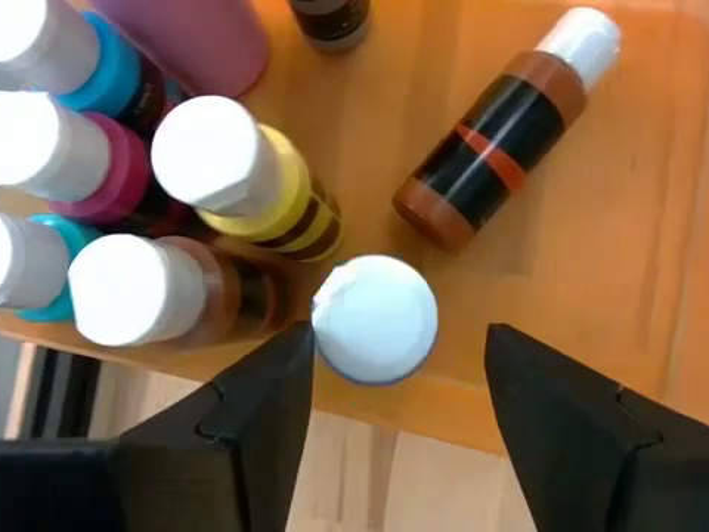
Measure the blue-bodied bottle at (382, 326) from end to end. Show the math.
Real size ≈ 2.7 cm
Edges: (329, 273), (420, 364)
Size in pixels = √((420 − 329)² + (364 − 273)²) = 129 px
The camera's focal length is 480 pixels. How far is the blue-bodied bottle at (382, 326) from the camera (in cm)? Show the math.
Depth = focal length × real size / size in pixels = 480 × 2.7 / 129 = 10.0 cm
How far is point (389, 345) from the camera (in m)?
0.10
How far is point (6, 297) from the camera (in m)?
0.12
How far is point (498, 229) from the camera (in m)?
0.20
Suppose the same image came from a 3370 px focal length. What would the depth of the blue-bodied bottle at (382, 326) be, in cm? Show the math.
Depth = focal length × real size / size in pixels = 3370 × 2.7 / 129 = 70.5 cm
